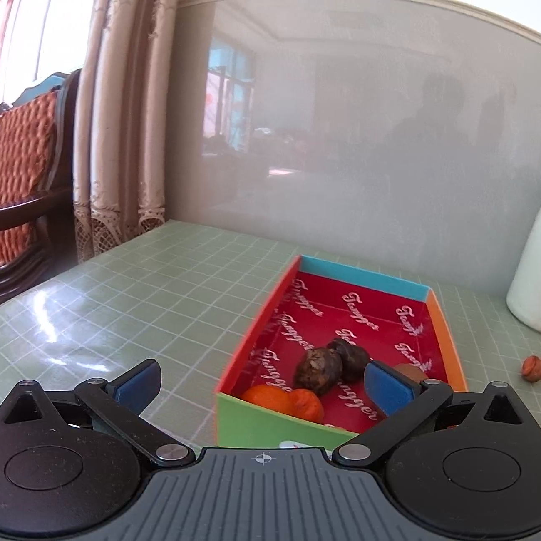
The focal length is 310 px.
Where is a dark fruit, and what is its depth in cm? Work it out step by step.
Location: (318, 373)
Edge pixels: (299, 363), (340, 377)
Size in the image = √((340 − 299)² + (377 − 363)²) = 43 px
Real size ≈ 3.4 cm
Distance = focal length × real size ÷ size in the image = 310 × 3.4 ÷ 43 = 24.5 cm
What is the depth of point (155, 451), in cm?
6.0
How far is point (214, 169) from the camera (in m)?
0.623
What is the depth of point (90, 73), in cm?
45.0
